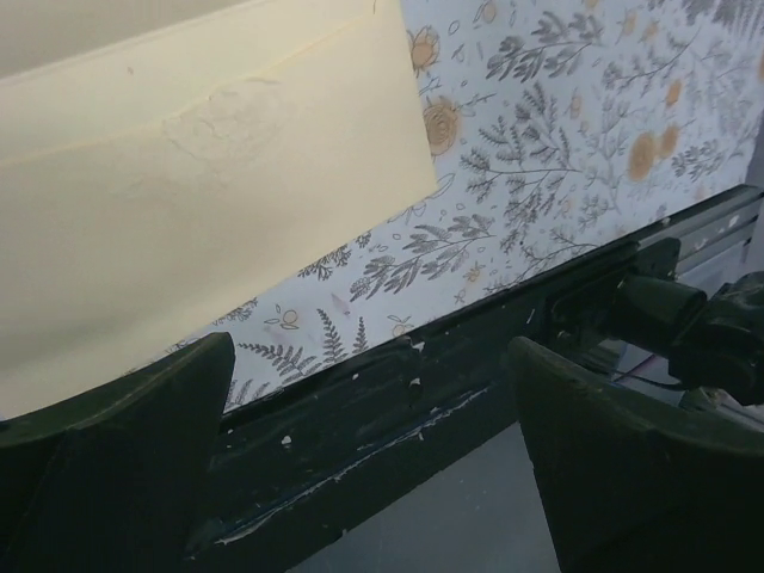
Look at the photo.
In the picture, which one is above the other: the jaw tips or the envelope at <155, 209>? the envelope at <155, 209>
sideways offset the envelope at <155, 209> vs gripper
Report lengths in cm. left: 8.3
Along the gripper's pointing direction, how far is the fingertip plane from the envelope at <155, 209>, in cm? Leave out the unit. 5.8
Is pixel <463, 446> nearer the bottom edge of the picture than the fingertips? yes
